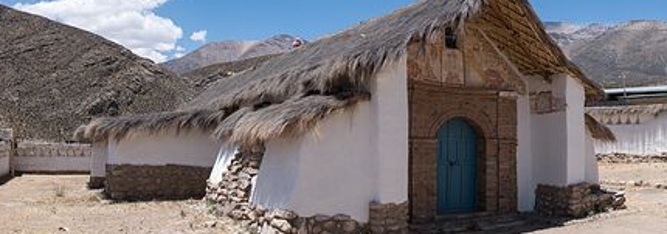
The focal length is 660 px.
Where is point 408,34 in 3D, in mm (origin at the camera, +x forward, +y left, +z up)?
(9361, -1072, 1170)

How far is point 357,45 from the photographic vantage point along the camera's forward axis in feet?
35.3

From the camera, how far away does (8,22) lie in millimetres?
53748

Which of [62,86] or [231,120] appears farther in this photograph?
[62,86]

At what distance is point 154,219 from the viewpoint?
40.3 ft

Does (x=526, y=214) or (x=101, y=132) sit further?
(x=101, y=132)

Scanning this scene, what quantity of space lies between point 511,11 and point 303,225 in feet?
16.1

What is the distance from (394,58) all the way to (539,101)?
161 inches

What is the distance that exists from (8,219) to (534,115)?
986 cm

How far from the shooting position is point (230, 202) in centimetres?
1181

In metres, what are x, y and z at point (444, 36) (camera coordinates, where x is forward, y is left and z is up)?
(10.59, -1.79, 1.30)

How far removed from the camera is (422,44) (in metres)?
9.73

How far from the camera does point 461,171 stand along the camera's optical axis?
11.1 m

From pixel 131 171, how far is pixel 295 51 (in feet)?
16.1

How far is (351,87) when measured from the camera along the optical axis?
9.72m

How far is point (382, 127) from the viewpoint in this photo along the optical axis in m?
9.34

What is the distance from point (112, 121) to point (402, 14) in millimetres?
8350

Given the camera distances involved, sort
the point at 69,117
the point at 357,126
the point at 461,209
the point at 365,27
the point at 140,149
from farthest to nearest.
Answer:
the point at 69,117
the point at 140,149
the point at 365,27
the point at 461,209
the point at 357,126

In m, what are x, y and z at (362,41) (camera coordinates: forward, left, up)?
(11.06, -0.48, 1.28)

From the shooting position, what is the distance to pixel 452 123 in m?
11.0

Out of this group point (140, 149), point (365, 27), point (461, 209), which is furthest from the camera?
point (140, 149)

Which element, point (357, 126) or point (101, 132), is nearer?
point (357, 126)

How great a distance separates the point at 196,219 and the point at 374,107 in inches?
180
